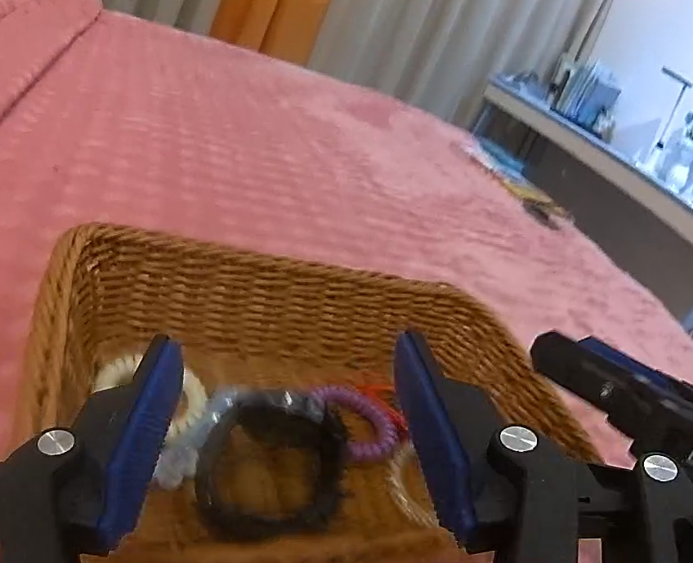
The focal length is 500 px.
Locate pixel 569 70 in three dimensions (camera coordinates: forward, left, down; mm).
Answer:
(2146, -1125, -989)

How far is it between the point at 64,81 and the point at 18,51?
89 mm

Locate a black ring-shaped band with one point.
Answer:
(270, 466)

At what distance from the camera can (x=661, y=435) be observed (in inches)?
4.97

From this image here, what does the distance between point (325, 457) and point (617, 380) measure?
0.409ft

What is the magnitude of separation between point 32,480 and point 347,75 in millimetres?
2085

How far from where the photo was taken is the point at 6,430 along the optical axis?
0.18 m

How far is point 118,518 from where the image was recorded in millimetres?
69

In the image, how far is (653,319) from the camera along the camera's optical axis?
0.75 m

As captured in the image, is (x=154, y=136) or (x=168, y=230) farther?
(x=154, y=136)

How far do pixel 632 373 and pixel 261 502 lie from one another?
0.16 metres

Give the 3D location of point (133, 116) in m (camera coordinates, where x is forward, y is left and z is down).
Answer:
(0.529, 0.248, -0.191)

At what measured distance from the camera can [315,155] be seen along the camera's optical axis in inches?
26.29

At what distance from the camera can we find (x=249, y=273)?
284 mm

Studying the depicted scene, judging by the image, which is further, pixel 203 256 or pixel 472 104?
pixel 472 104

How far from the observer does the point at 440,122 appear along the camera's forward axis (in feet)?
4.66

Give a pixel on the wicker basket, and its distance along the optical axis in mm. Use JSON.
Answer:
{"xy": [257, 283], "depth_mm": 287}

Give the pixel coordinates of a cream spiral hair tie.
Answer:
[126,373]

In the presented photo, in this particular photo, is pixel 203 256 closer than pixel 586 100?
Yes

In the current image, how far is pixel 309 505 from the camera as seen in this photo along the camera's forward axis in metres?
0.20
